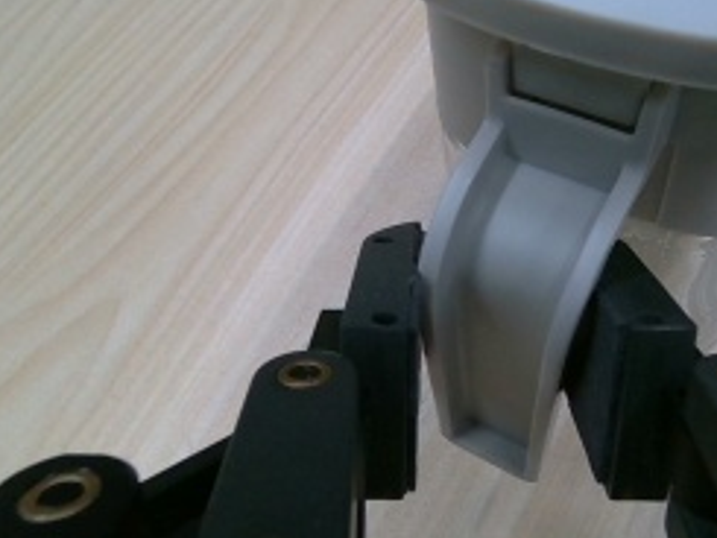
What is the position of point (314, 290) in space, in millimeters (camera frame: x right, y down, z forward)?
(-12, 6, 189)

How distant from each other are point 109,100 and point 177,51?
3.2cm

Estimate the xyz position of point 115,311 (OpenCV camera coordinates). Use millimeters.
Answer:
(-71, 13, 201)

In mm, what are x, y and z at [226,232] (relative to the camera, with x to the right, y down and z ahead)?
(-40, -11, 207)

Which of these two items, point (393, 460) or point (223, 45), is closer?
point (393, 460)

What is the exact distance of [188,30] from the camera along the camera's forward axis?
0.855ft

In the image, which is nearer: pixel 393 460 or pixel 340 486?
pixel 340 486

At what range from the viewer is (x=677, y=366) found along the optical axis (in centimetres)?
7.6

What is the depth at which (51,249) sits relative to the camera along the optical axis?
219 millimetres

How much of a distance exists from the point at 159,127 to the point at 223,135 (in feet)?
0.084

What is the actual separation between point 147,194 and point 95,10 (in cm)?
10.6

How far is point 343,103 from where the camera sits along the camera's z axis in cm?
22.4

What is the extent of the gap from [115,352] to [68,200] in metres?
0.064

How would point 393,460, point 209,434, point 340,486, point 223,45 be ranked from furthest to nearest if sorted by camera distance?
1. point 223,45
2. point 209,434
3. point 393,460
4. point 340,486

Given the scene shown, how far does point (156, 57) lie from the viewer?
25.6 cm

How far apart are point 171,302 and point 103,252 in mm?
32

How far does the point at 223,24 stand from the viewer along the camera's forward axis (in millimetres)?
258

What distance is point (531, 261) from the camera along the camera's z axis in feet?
0.285

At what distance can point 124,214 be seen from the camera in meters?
0.220

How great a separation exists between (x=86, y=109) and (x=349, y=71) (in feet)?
0.322

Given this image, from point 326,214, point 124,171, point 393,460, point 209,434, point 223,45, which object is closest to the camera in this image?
point 393,460

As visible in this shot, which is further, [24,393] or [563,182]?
[24,393]

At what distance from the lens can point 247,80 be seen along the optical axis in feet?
0.786
